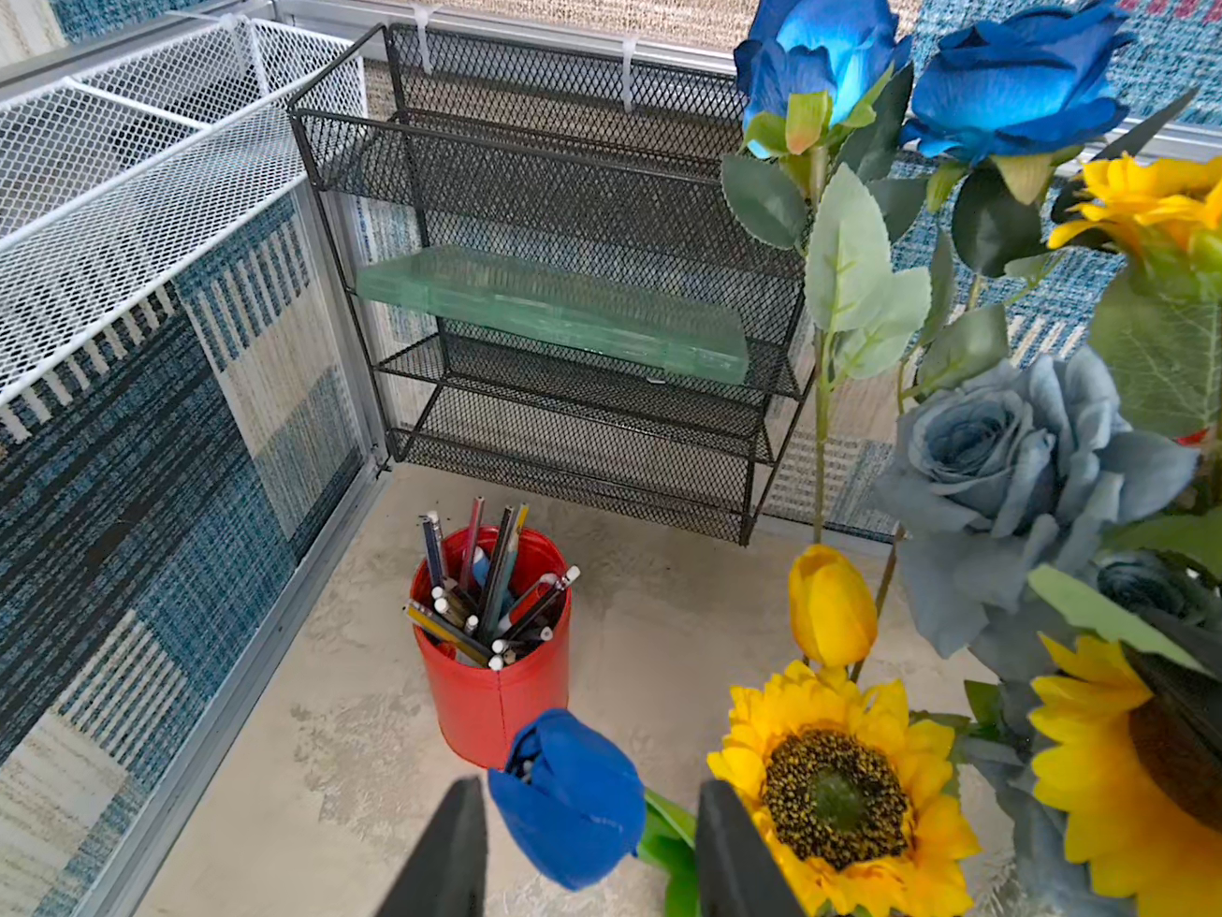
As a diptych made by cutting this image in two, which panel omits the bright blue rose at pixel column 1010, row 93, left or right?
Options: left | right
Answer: left
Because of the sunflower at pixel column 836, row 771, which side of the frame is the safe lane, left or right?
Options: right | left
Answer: left
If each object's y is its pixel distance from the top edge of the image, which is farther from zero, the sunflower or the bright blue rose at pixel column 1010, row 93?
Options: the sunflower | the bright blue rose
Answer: the sunflower
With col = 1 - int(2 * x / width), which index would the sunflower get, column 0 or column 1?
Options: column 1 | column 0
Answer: column 0
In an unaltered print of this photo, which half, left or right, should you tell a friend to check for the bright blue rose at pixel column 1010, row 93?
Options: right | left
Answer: right
